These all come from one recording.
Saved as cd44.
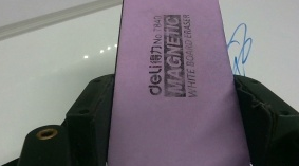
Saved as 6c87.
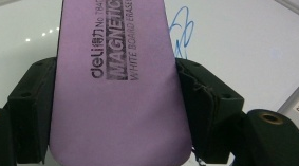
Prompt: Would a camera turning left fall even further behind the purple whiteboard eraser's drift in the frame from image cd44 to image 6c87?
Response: no

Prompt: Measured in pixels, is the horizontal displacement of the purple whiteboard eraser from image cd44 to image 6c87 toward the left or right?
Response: left

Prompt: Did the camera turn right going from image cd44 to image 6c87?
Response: yes

